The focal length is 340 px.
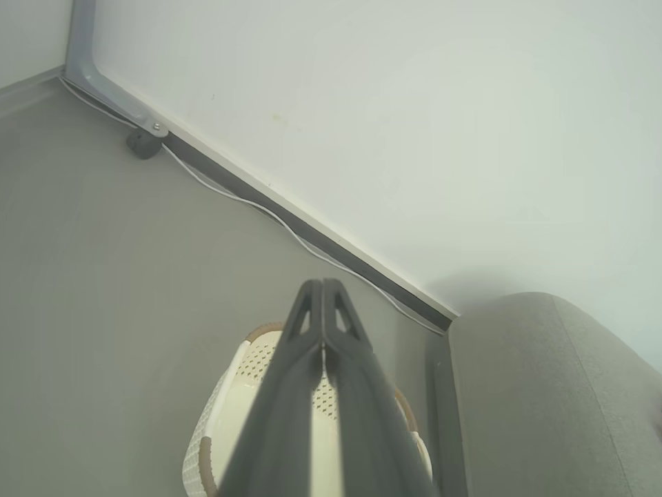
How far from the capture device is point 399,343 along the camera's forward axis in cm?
79.1

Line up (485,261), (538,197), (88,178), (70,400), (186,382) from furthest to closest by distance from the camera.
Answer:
1. (485,261)
2. (538,197)
3. (88,178)
4. (186,382)
5. (70,400)

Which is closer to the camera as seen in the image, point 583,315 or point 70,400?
point 70,400

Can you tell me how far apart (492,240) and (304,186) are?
42.7 cm

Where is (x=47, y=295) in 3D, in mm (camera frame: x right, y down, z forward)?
(-376, 63, 436)

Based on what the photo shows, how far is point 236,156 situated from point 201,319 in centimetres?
34.9

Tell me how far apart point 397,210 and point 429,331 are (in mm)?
358

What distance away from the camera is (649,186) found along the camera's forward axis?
0.585m

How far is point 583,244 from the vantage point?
698 millimetres

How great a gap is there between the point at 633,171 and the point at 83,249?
912 mm

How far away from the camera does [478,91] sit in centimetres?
53.6

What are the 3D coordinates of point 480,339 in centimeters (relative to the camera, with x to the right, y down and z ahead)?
(29.1, 17.6, 66.1)

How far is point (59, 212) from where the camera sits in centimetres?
50.1

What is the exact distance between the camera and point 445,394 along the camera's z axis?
2.212 ft

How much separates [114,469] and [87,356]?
0.460ft

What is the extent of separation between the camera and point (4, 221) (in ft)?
1.480

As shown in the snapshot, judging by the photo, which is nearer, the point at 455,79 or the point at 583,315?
the point at 455,79

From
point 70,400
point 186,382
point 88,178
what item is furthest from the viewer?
point 88,178

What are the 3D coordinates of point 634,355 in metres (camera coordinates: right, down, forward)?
(0.576, 0.205, 0.631)

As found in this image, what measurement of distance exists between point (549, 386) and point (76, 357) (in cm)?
66.6

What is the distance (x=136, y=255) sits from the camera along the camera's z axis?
0.539 m

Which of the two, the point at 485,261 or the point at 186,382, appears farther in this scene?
the point at 485,261

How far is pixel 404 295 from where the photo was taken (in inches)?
35.01
